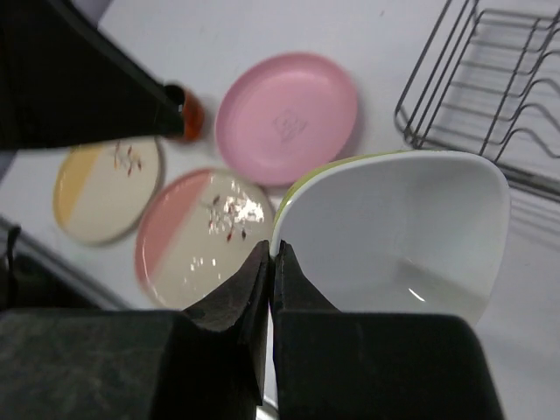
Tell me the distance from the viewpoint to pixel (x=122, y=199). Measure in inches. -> 20.5 in
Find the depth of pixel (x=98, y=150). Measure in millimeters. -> 567 mm
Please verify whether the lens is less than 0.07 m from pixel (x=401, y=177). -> no
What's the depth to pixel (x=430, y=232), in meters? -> 0.166 m
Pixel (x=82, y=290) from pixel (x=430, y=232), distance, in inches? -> 20.1 in
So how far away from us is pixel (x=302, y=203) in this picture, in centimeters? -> 14.2 cm
